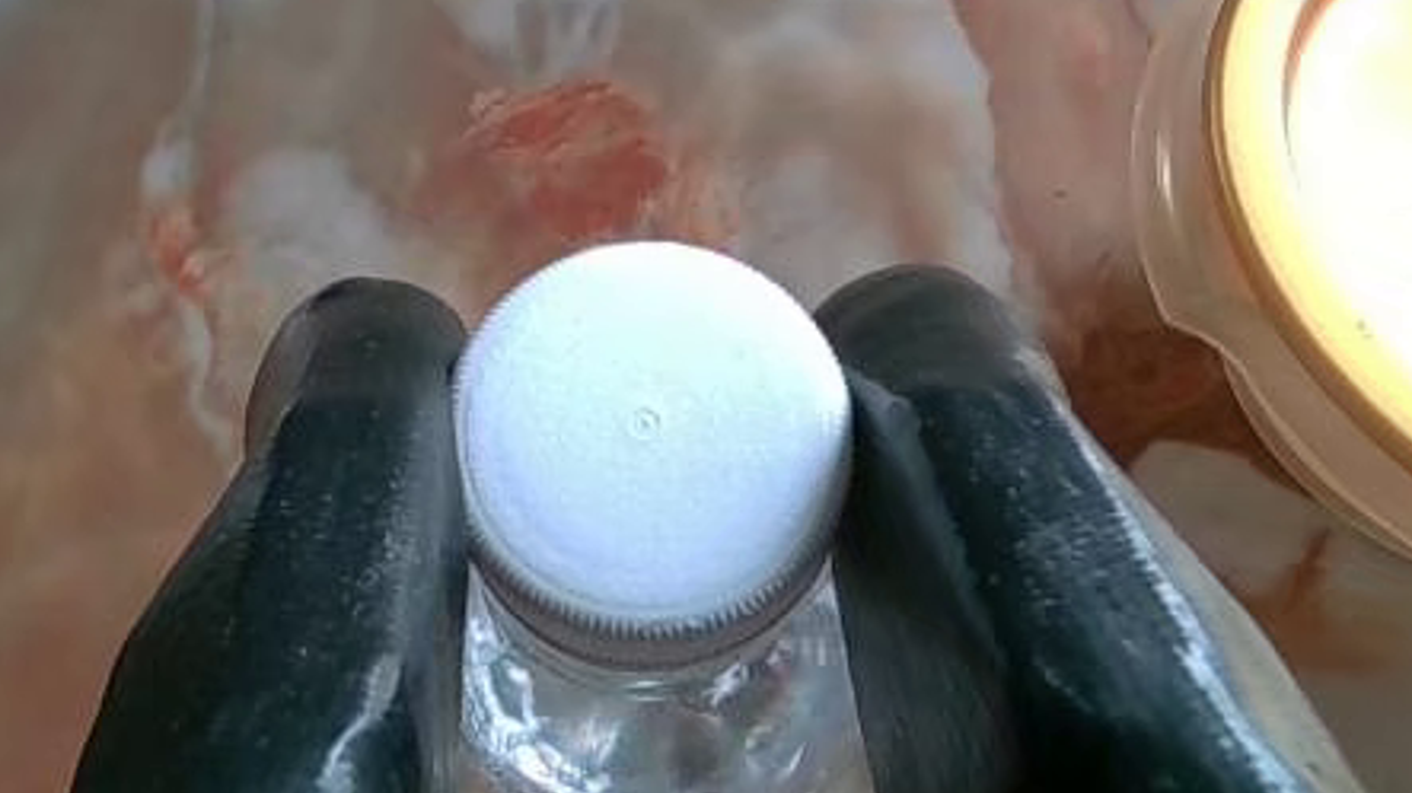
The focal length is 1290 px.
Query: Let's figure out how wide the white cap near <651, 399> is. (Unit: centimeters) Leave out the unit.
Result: 2.5
